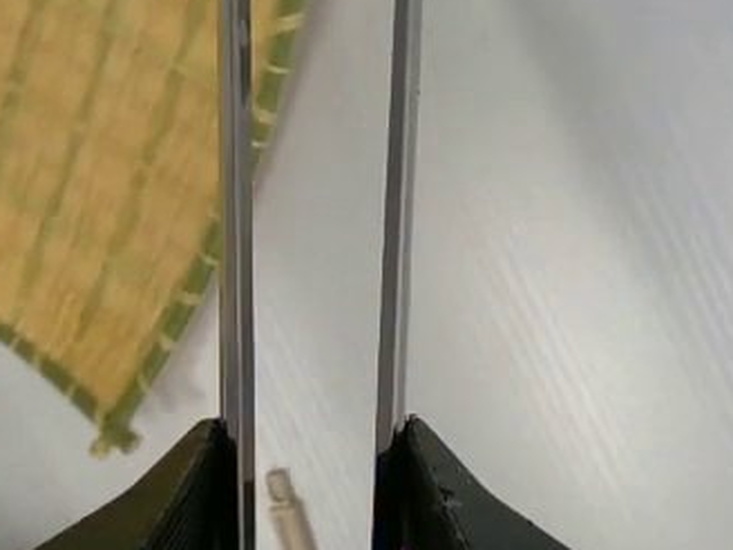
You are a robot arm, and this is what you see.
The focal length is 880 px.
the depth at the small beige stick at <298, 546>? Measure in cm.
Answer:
36.4 cm, roughly.
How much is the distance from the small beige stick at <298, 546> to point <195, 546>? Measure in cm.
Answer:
Best guess: 26.8 cm.
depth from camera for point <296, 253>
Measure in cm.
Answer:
Close to 33.4 cm.
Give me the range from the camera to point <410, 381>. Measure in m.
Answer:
0.331 m or so.
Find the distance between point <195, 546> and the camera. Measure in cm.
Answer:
That's 10.9 cm.
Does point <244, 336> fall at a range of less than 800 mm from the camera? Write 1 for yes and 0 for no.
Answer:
1
